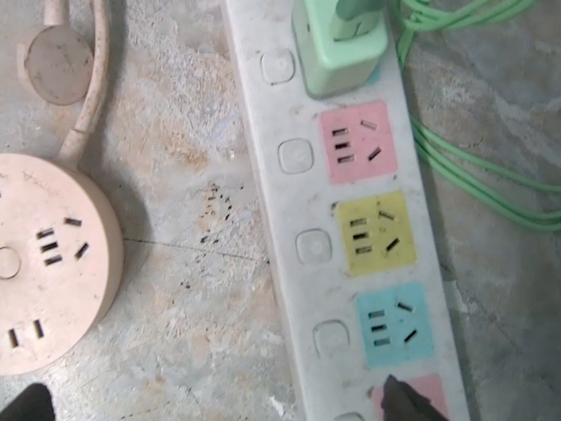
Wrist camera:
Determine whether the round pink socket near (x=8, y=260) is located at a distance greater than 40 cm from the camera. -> No
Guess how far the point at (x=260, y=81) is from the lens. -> 18.0 cm
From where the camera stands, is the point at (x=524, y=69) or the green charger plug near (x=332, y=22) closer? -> The green charger plug near (x=332, y=22)
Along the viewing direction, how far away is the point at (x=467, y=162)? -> 23.3 cm
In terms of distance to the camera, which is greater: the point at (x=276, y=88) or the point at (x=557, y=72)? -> The point at (x=557, y=72)
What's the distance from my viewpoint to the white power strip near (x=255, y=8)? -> 17.8 cm
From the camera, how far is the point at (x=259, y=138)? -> 18.0 cm
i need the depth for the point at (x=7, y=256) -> 16.1 cm
